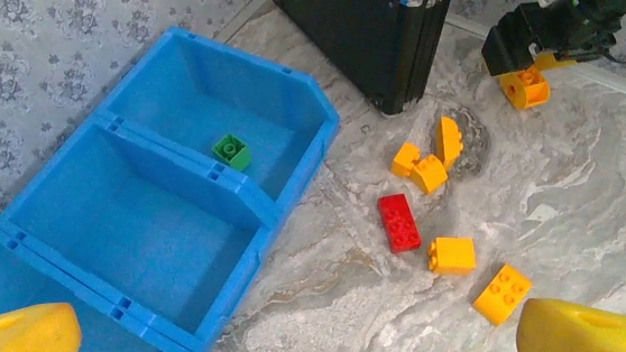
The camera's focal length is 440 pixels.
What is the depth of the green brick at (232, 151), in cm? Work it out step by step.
Physical size ≈ 4.5 cm
Edges: (219, 142), (248, 163)
Apparent size = √((248 - 219)² + (163 - 142)²) = 36 px
Depth = focal length · physical size / apparent size = 440 · 4.5 / 36 = 55.0 cm
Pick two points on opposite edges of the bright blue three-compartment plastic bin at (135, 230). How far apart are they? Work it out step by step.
Physical size ≈ 25.1 cm
Edges: (52, 158), (244, 293)
Apparent size = √((244 - 52)² + (293 - 158)²) = 235 px
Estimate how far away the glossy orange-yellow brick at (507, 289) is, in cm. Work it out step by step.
Physical size ≈ 5.9 cm
Edges: (485, 316), (520, 274)
Apparent size = √((520 - 485)² + (316 - 274)²) = 55 px
Depth = focal length · physical size / apparent size = 440 · 5.9 / 55 = 47.2 cm
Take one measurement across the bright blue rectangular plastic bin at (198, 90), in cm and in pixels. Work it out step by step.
Physical size ≈ 25.0 cm
Edges: (141, 59), (321, 163)
Apparent size = √((321 - 141)² + (163 - 59)²) = 208 px
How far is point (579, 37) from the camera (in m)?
0.454
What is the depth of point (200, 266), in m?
0.510
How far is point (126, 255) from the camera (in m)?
0.523
